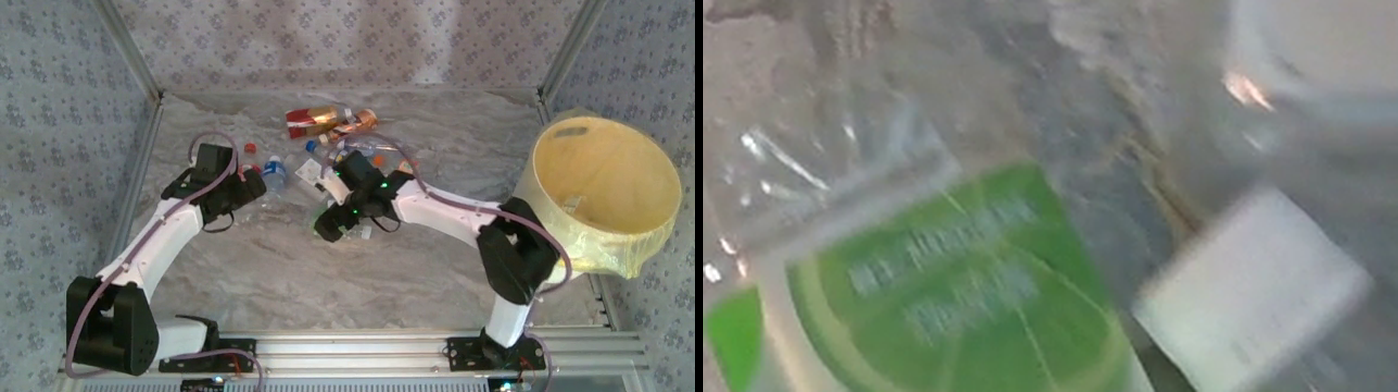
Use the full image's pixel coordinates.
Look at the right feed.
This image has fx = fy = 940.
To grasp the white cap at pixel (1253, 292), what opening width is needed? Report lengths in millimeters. Just about 28 millimeters.
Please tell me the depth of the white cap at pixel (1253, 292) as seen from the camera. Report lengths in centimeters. Close to 13.2 centimeters.
